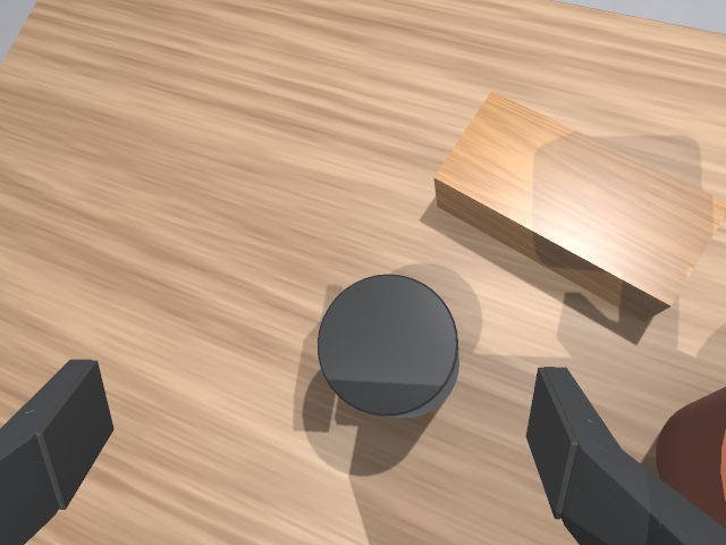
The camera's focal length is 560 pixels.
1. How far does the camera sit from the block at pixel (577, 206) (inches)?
About 9.1 in
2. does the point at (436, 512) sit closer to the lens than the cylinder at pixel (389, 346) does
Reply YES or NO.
NO
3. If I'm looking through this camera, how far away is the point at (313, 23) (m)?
About 0.321 m
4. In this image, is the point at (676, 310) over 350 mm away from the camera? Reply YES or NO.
NO
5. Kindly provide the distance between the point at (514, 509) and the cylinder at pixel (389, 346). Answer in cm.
About 10.1 cm
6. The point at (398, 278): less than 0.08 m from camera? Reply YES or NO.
NO
